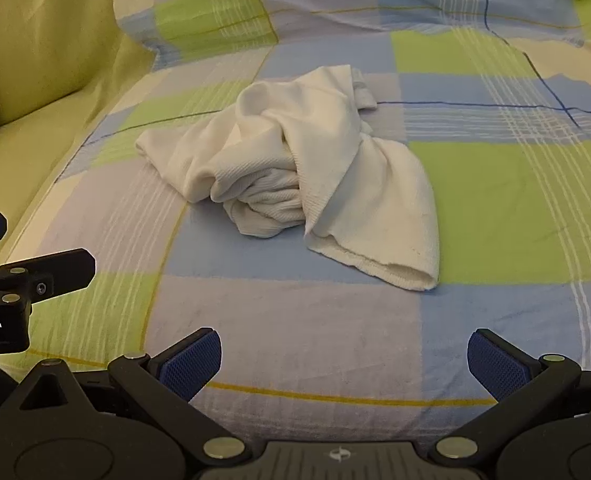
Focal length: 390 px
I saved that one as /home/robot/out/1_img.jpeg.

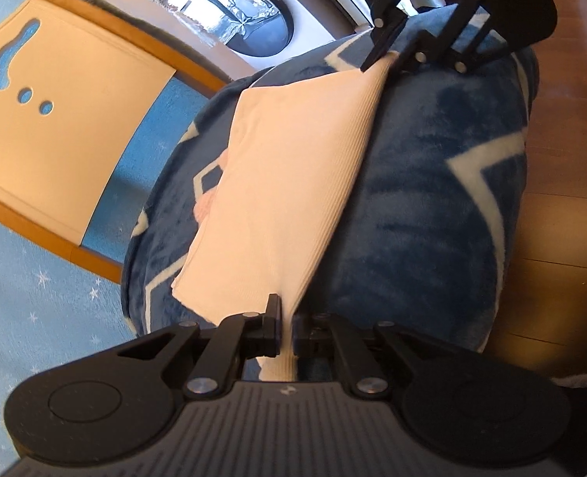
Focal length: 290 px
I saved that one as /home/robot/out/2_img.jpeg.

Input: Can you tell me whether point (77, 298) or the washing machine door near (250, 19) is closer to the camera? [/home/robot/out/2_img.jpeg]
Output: point (77, 298)
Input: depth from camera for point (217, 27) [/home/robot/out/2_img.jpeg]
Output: approximately 97.5 centimetres
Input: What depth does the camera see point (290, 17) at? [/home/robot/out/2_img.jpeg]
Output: approximately 86.5 centimetres
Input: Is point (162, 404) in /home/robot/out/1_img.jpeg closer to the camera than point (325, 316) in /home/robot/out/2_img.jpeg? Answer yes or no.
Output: yes
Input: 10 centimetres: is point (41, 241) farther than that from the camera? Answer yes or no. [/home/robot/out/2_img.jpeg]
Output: yes
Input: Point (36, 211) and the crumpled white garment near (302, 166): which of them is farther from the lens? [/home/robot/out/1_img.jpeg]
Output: point (36, 211)
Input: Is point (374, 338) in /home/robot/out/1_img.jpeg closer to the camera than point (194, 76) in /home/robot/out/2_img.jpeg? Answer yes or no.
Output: yes
